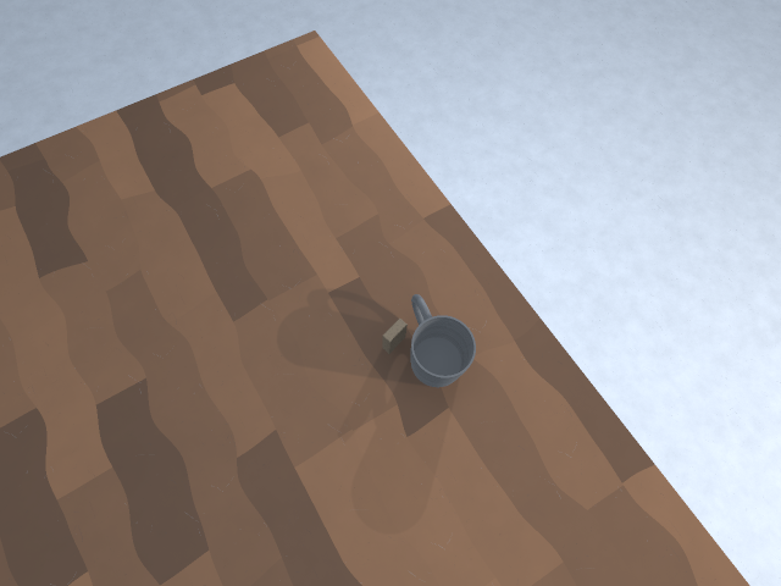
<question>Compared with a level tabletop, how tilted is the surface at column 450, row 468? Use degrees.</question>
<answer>0 degrees</answer>
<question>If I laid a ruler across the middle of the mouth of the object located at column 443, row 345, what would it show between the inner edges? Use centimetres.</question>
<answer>6.6 centimetres</answer>
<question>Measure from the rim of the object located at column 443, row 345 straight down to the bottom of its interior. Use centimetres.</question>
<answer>6.5 centimetres</answer>
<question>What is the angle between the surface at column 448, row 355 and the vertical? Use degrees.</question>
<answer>90 degrees</answer>
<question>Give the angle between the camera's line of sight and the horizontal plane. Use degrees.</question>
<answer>67 degrees</answer>
